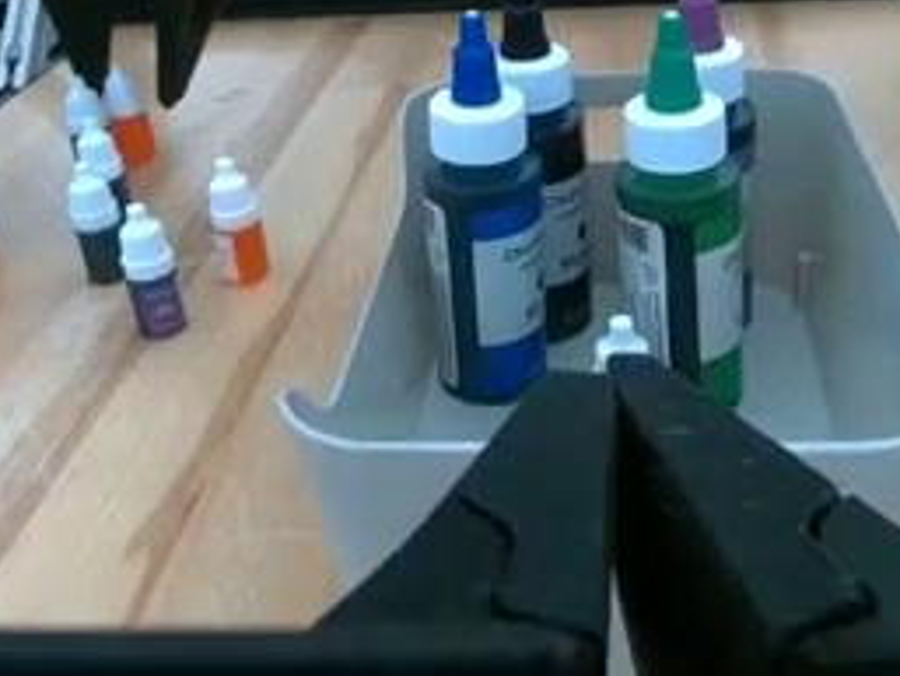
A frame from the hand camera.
Operator: What's the grasp width for the blue-tipped bottle @ column 485, row 180?
Robot: 3 centimetres
Operator: How long would a straight line from the green-tipped bottle @ column 681, row 173 to the blue-tipped bottle @ column 485, row 180 be?
Robot: 5 centimetres
Operator: How long is the blue-tipped bottle @ column 485, row 180 please?
Robot: 11 centimetres
Operator: please estimate depth for the blue-tipped bottle @ column 485, row 180
Robot: 31 centimetres
